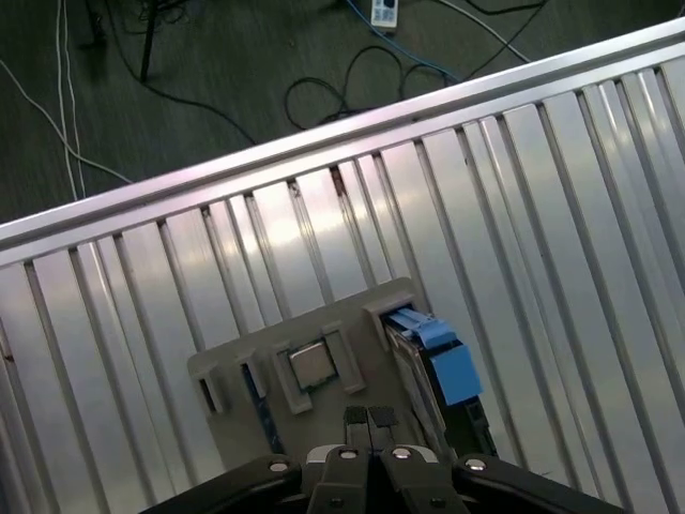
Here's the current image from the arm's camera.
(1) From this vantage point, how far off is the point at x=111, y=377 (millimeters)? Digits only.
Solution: 367
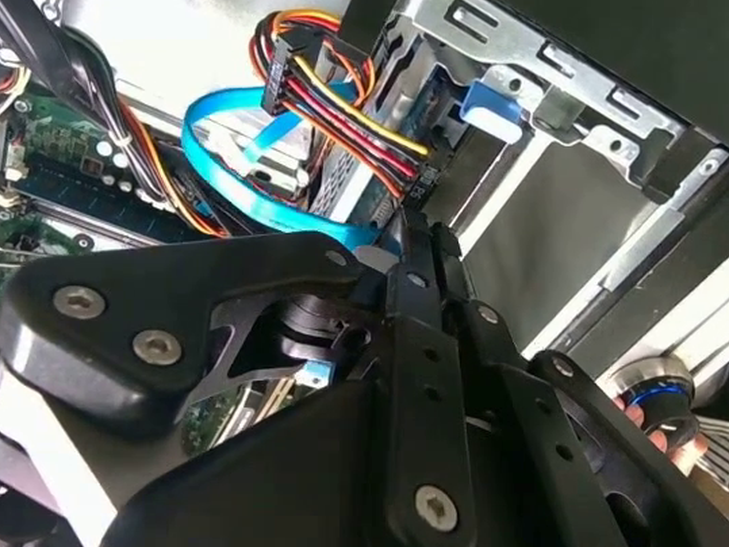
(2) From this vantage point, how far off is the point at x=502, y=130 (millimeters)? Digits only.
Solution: 142
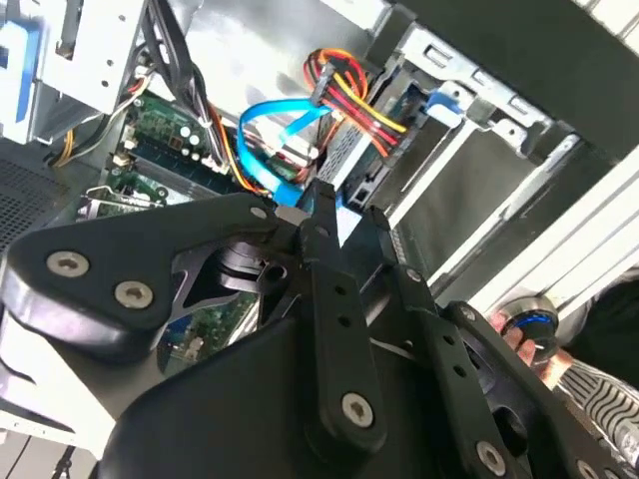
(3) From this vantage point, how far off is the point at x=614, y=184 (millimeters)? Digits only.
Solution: 388
